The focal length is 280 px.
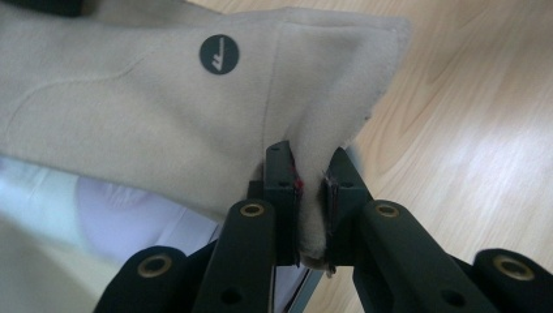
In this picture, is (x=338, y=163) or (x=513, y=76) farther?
(x=513, y=76)

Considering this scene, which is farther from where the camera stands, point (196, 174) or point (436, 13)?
point (436, 13)

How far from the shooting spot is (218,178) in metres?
0.104

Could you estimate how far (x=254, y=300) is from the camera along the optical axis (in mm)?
46

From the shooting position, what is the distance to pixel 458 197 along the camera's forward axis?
0.196 meters

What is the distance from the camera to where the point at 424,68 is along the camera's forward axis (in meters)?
0.231

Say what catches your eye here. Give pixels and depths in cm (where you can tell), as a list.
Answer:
- round dark logo (219,54)
- cloth (162,103): 11.7 cm

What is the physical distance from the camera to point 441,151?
20.8cm

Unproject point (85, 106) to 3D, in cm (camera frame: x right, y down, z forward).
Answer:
(-8.0, -2.1, 11.8)

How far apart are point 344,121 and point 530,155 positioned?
0.180m

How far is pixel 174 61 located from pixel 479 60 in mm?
233

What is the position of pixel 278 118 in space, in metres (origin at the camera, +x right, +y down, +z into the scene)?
(0.001, -0.015, 0.114)

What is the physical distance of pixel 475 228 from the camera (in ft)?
0.619

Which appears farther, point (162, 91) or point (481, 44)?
point (481, 44)

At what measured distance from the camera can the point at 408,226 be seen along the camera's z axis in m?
0.064

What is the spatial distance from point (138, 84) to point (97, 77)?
0.067 feet

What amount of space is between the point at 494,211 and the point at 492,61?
0.119 m

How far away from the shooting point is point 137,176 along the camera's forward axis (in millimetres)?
106
